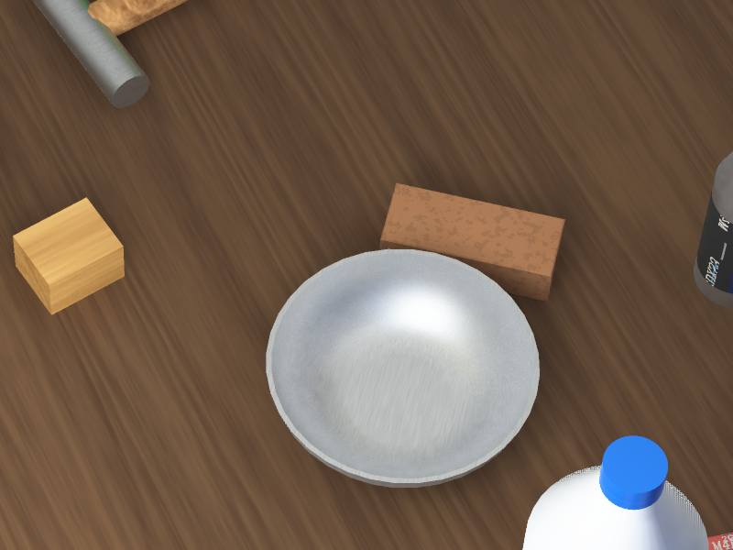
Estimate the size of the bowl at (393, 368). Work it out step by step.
Actual size: about 15.3 cm
Edge pixels: (267, 368), (539, 368)
Size in pixels = 539 - 267 = 272 px
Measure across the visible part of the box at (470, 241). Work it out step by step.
Actual size: about 10.2 cm
Edge pixels: (385, 223), (556, 260)
Size in pixels = sqrt((556 - 385)^2 + (260 - 223)^2) = 175 px
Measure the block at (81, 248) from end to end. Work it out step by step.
Actual size: about 5.8 cm
Edge pixels: (25, 278), (112, 232)
Size in pixels = sqrt((112 - 25)^2 + (278 - 232)^2) = 98 px
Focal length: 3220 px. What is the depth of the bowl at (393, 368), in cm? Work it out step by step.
Distance = focal length * actual size / size in pixels = 3220 * 15.3 / 272 = 181.1 cm
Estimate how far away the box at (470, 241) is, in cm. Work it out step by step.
Distance = focal length * actual size / size in pixels = 3220 * 10.2 / 175 = 187.7 cm
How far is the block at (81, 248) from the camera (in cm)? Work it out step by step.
Distance = focal length * actual size / size in pixels = 3220 * 5.8 / 98 = 190.6 cm
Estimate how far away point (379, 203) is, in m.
1.917
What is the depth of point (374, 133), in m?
1.945
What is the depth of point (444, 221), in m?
1.878
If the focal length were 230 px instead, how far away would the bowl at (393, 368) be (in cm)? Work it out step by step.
Distance = focal length * actual size / size in pixels = 230 * 15.3 / 272 = 12.9 cm
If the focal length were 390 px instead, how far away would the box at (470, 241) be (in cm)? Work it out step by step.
Distance = focal length * actual size / size in pixels = 390 * 10.2 / 175 = 22.7 cm
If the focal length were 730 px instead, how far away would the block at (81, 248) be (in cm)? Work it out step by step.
Distance = focal length * actual size / size in pixels = 730 * 5.8 / 98 = 43.2 cm
